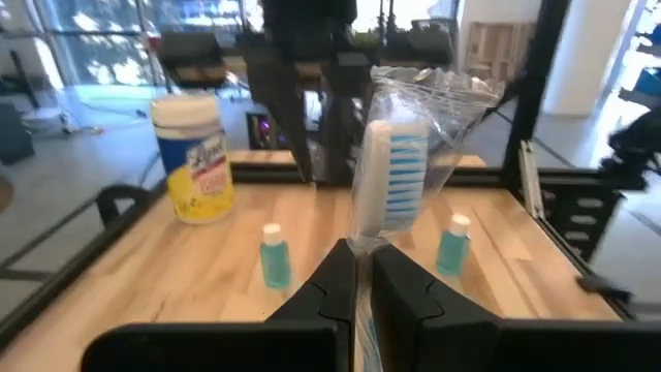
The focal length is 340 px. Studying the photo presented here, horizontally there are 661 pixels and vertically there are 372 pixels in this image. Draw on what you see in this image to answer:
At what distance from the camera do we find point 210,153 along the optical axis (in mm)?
524

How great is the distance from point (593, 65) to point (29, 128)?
20.536ft

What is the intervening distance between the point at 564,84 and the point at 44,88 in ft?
20.477

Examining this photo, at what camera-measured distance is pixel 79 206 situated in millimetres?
2313

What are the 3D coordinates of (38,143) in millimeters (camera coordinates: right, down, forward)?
(-3036, -476, 3414)

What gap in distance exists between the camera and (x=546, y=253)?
51.9 centimetres

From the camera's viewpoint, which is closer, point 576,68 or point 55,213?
point 55,213

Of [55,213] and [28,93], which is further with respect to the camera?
[28,93]

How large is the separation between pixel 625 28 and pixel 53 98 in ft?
22.526

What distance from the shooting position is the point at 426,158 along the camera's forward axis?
0.088 metres

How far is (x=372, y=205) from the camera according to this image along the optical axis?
0.090 metres

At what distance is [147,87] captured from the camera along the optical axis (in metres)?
4.518

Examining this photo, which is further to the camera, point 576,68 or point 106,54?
point 106,54

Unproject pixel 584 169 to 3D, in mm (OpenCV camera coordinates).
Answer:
(559, -43, 736)

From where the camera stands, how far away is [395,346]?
7.3 cm

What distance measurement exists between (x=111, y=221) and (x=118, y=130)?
12.720 feet

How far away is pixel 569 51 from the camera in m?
3.751
